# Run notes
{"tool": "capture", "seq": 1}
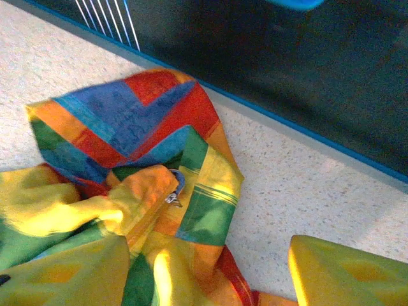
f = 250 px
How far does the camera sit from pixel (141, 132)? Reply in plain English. From the lens, pixel (141, 132) is about 12.2in away.
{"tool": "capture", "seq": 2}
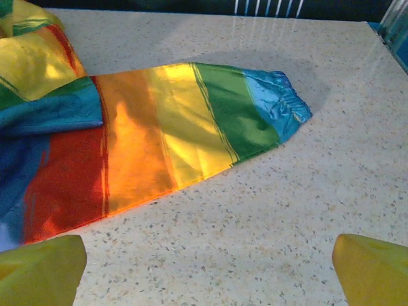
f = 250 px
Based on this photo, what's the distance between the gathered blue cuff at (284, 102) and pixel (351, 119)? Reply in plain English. The Euclidean distance from the gathered blue cuff at (284, 102) to pixel (351, 119) measures 3.2in.
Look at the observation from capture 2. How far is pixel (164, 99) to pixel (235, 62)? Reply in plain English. The distance from pixel (164, 99) to pixel (235, 62) is 4.7in.
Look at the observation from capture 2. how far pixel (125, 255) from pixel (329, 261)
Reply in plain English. Pixel (125, 255) and pixel (329, 261) are 6.0in apart.
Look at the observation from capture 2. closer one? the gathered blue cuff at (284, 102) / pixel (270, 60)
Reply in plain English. Between pixel (270, 60) and the gathered blue cuff at (284, 102), the nearer to the camera turns out to be the gathered blue cuff at (284, 102).
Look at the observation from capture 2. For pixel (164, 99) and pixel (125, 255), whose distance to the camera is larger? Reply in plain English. Looking at pixel (164, 99) and pixel (125, 255), the one further back is pixel (164, 99).
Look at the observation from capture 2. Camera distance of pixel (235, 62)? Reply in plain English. Seen from the camera, pixel (235, 62) lies at a depth of 13.2in.
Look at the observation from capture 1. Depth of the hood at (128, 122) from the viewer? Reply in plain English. The camera sees the hood at (128, 122) at a depth of 11.9in.
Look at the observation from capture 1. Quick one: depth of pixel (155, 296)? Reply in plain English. The estimated depth of pixel (155, 296) from the camera is 9.5in.
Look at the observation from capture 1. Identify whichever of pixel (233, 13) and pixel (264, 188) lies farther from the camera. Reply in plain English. Of the two, pixel (233, 13) and pixel (264, 188), the farther is pixel (264, 188).
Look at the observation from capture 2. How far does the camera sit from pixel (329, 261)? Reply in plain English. From where the picture was taken, pixel (329, 261) is about 7.3in away.
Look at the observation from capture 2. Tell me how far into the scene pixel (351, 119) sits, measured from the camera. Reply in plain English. From the look of it, pixel (351, 119) is 11.0in from the camera.
